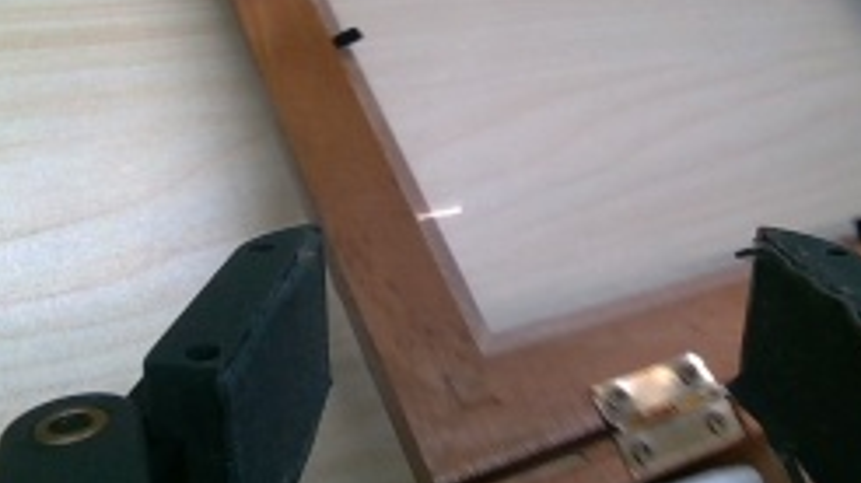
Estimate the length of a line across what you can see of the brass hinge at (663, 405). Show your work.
True span ~ 1.7 cm
Endpoints: (647, 367), (688, 464)
Span in pixels = sqrt((688 - 647)**2 + (464 - 367)**2) = 105 px
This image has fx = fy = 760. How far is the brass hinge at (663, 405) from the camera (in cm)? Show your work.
Depth = focal length * true span / span in pixels = 760 * 1.7 / 105 = 12.3 cm
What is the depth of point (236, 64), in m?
0.191
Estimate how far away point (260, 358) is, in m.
0.078
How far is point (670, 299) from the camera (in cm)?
14.5
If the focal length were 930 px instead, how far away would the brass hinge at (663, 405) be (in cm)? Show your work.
Depth = focal length * true span / span in pixels = 930 * 1.7 / 105 = 15.1 cm
